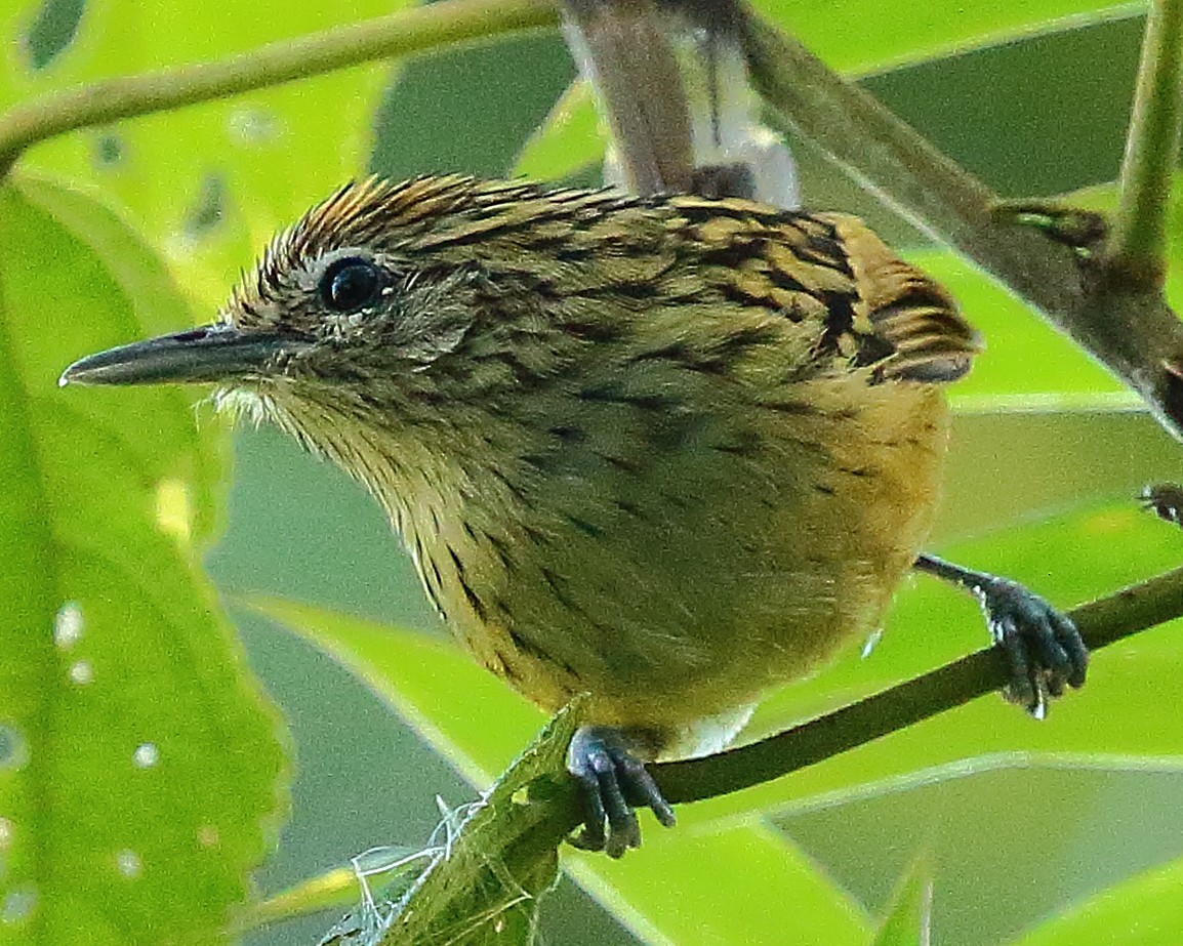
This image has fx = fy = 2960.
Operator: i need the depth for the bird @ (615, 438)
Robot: About 20.8 centimetres
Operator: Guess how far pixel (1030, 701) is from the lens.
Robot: About 20.1 centimetres
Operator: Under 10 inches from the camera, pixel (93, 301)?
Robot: Yep
